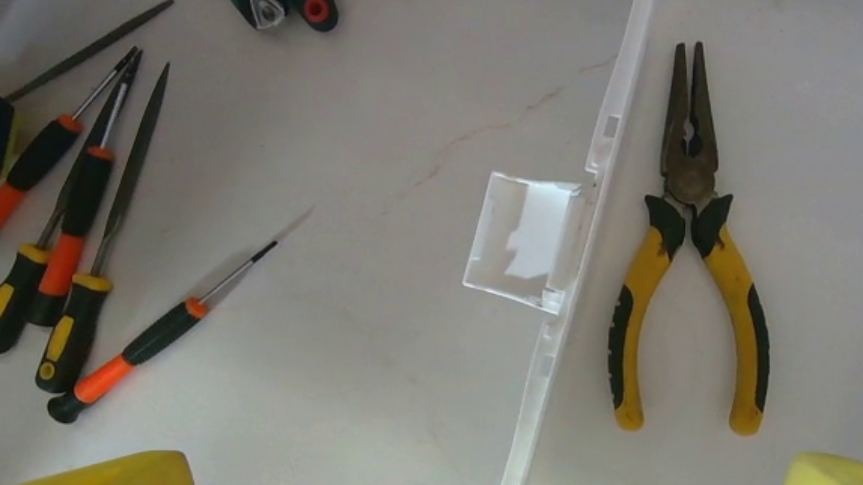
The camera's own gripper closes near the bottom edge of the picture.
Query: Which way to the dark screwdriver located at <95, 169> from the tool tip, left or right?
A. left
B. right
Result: A
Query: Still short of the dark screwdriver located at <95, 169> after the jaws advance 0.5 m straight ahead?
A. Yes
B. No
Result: B
